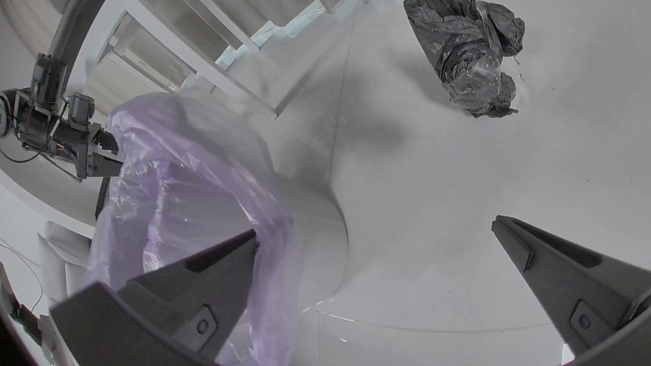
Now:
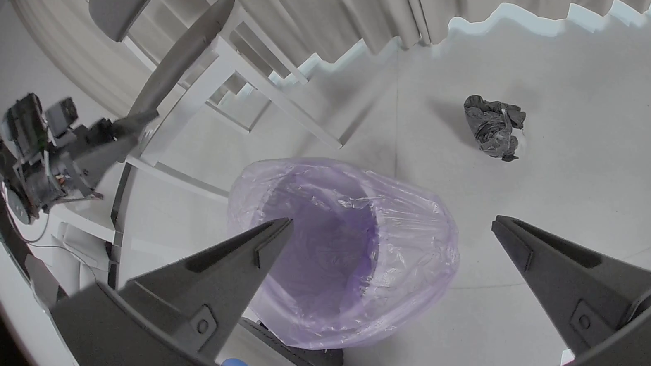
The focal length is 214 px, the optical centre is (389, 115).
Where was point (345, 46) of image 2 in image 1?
[296, 3]
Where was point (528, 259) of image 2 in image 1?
on the gripper
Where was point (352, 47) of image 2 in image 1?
[307, 7]
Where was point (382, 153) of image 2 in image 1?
[321, 121]
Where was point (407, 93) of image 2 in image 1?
[361, 46]
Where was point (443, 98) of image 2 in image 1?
[405, 47]
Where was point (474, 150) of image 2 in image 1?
[447, 111]
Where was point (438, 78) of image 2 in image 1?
[401, 24]
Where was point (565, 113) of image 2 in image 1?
[579, 58]
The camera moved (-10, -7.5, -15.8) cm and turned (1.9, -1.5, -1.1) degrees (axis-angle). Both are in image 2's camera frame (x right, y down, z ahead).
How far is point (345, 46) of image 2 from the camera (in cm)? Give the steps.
Same point in image 1: (296, 3)
Lens distortion: too large to triangulate
Depth ~ 77.7 cm
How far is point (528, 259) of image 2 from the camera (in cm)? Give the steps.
Same point in image 1: it moves with the camera, so can't triangulate
Depth ~ 6.3 cm
